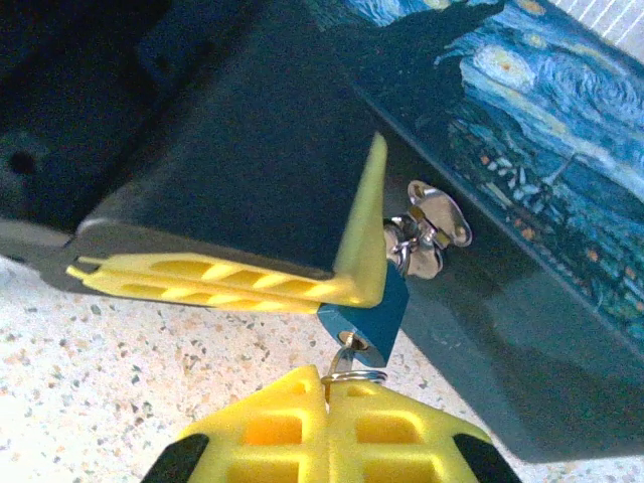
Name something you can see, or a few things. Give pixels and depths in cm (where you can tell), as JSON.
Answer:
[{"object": "clasp", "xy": [433, 224], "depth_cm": 10.9}, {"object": "key", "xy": [345, 357], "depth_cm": 9.3}, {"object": "thin ring", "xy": [353, 376]}, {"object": "padlock", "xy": [370, 313], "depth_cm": 9.3}]

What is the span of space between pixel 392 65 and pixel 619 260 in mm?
82

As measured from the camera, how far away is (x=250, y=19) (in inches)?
2.47

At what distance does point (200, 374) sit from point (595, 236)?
125 millimetres

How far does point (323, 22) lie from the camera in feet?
0.414

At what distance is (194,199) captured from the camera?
49 millimetres

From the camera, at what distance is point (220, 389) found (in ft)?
0.435

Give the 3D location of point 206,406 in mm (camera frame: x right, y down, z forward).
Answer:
(-38, 53, 129)

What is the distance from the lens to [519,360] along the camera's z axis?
0.366ft

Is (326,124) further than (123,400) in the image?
No

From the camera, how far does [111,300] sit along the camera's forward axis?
141 mm

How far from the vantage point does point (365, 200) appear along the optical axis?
0.243 ft

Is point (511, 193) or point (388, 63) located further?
point (388, 63)

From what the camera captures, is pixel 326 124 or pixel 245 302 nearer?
pixel 326 124

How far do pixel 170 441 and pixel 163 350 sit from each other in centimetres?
2.9

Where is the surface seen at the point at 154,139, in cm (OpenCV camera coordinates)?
(-2.1, -1.3, 4.9)

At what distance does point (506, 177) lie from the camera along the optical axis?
10.3 centimetres

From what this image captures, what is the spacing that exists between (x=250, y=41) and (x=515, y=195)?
0.075 meters
